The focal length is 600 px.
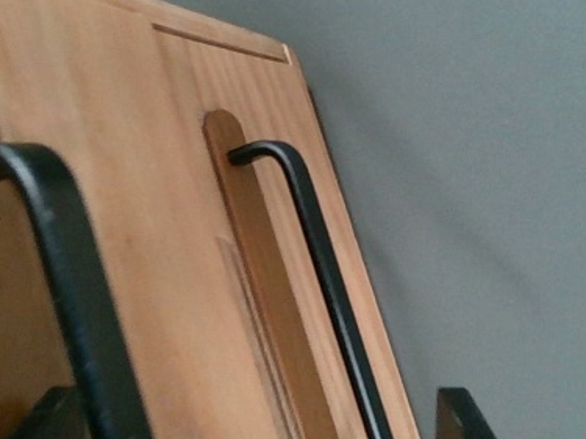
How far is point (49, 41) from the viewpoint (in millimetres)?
197

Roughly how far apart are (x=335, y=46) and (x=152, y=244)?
8.96 inches

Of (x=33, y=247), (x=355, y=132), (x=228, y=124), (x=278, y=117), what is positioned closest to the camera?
(x=33, y=247)

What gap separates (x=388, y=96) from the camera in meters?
0.38

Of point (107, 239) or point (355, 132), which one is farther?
point (355, 132)

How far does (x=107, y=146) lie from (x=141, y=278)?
47mm

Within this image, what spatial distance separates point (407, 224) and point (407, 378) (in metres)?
0.10

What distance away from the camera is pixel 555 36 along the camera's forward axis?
33.1 cm

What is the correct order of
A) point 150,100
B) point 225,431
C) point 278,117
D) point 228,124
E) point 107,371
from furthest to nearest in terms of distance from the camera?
point 278,117, point 228,124, point 150,100, point 225,431, point 107,371

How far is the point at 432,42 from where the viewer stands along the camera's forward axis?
0.36 m

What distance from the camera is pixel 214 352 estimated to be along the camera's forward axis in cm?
22.2

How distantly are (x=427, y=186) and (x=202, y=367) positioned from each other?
209mm

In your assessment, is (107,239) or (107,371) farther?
(107,239)

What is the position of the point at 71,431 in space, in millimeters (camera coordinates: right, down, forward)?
(-50, 48, 137)

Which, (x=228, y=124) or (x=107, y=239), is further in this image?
(x=228, y=124)

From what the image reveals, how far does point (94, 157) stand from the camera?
199mm

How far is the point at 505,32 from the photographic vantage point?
0.34 meters

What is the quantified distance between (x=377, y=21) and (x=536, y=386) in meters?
0.24

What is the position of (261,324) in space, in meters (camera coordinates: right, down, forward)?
(-0.013, 0.044, 0.257)

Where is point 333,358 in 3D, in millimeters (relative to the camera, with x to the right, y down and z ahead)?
(20, 69, 305)

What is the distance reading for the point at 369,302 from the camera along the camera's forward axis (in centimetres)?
38.6

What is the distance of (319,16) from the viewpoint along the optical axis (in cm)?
38.9

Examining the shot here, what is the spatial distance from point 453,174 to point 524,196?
0.04 m
